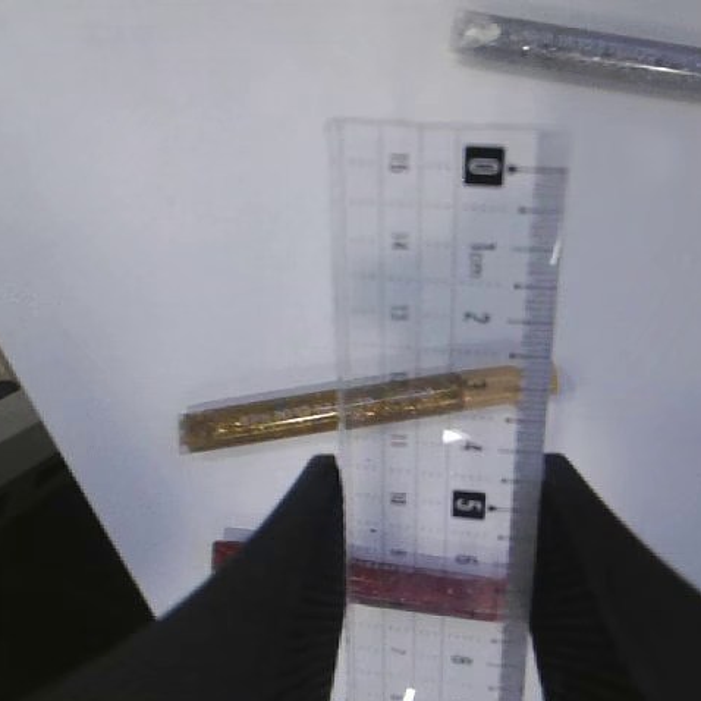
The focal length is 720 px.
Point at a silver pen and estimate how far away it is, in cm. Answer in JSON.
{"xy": [643, 59], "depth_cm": 24.5}
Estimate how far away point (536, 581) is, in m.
0.108
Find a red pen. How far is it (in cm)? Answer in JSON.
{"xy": [411, 582], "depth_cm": 11.8}
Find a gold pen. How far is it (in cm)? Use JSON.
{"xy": [364, 405], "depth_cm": 10.9}
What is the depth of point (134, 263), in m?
0.261
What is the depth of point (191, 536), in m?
0.258
